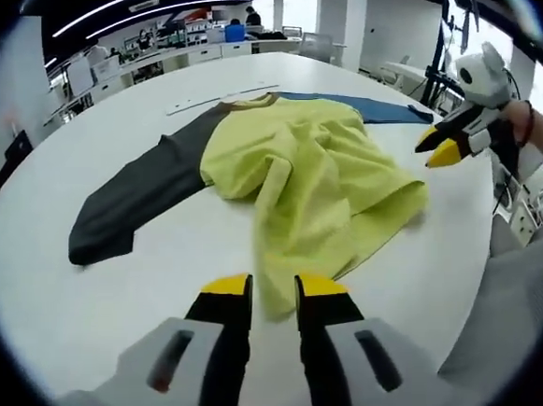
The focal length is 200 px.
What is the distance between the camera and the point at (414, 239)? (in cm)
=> About 16.8 centimetres from the camera.
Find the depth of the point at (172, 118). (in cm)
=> 34.0 centimetres, roughly.
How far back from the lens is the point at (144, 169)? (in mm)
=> 231 millimetres, roughly.
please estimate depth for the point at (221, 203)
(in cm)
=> About 20.2 centimetres from the camera.
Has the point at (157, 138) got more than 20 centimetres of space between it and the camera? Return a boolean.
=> True
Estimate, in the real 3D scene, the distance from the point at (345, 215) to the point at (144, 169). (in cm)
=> 26.0 centimetres
